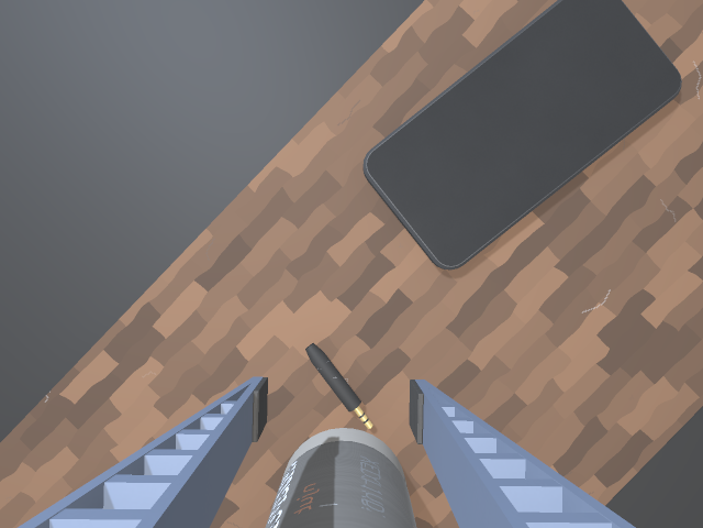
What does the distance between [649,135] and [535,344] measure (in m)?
0.127

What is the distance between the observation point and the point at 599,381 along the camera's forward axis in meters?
0.203

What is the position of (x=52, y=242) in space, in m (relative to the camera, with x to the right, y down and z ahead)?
(-0.164, -0.012, 0.207)

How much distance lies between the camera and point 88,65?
207 millimetres

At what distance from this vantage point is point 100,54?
0.678 ft

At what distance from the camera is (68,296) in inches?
8.15

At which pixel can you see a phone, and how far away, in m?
(520, 127), 0.195 m

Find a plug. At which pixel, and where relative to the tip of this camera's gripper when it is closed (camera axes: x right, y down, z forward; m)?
(336, 382), offset (-0.003, 0.009, 0.051)

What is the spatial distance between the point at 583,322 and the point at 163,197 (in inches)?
9.34

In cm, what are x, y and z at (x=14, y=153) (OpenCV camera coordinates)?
(-18.5, -6.1, 20.7)

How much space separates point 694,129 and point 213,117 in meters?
0.259

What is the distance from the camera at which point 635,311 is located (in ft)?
0.664

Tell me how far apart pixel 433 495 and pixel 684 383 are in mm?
147

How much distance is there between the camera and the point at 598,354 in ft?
0.665

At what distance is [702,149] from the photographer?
20.2cm

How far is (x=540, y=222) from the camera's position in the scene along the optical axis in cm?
20.3
